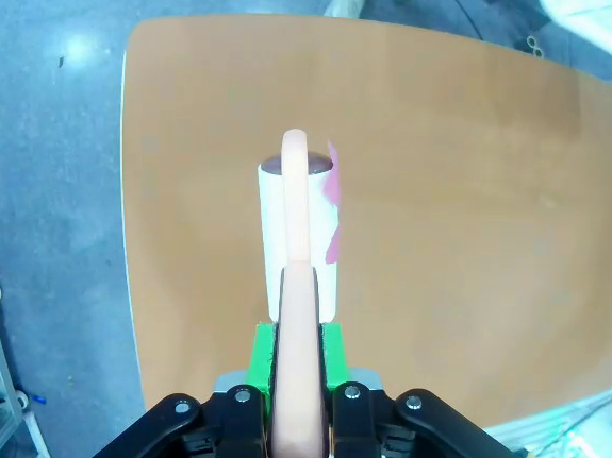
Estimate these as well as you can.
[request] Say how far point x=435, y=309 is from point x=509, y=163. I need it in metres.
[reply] About 0.227 metres.
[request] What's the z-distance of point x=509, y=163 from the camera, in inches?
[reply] Its depth is about 18.8 inches.
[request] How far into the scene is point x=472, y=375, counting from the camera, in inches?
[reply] It's about 20.4 inches away.
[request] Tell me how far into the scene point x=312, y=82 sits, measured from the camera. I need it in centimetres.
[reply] That's 43.0 centimetres.
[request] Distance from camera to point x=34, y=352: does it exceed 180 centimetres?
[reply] Nope
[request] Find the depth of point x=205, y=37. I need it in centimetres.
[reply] 40.6 centimetres.
